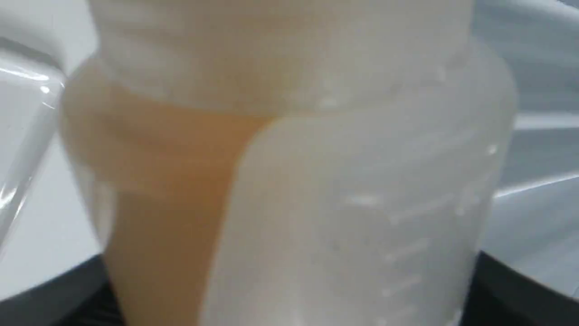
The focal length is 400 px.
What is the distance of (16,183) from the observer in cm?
30.8

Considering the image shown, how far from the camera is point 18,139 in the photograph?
0.955ft

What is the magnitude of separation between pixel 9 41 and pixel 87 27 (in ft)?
0.19

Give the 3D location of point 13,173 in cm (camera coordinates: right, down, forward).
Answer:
(-20.5, 1.5, 30.1)

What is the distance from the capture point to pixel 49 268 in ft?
1.31

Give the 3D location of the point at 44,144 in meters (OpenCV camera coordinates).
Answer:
(-0.191, -0.007, 0.316)

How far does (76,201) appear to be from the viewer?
387mm

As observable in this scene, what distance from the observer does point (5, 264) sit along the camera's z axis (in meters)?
0.34

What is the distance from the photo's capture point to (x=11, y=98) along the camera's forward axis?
271mm

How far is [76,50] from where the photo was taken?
0.30 meters

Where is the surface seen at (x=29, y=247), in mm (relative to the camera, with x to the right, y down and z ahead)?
(-229, 83, 358)

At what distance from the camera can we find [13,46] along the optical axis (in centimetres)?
25.4

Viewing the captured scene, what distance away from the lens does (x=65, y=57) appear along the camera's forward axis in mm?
294
